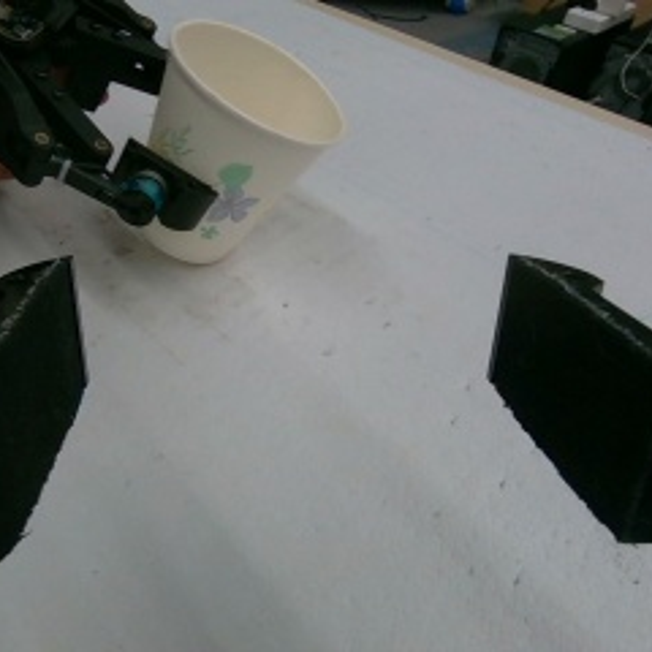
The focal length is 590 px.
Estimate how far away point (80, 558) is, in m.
0.176
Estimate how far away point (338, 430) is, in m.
0.214
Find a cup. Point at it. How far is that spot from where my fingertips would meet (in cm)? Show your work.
Where the fingertips would meet: pixel (287, 359), depth ≈ 11.2 cm
Cup: pixel (248, 120), depth ≈ 21.5 cm
Ahead = object depth - fingertip depth = 21.5 - 11.2 = 10.3 cm
Right of the fingertips ≈ -0.6 cm
Down from the fingertips ≈ -8.1 cm
Straight-line distance = √(ahead² + right² + down²) = √(10.3² + (-0.6)² + (-8.1)²) = 13.1 cm
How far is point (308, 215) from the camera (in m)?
0.309
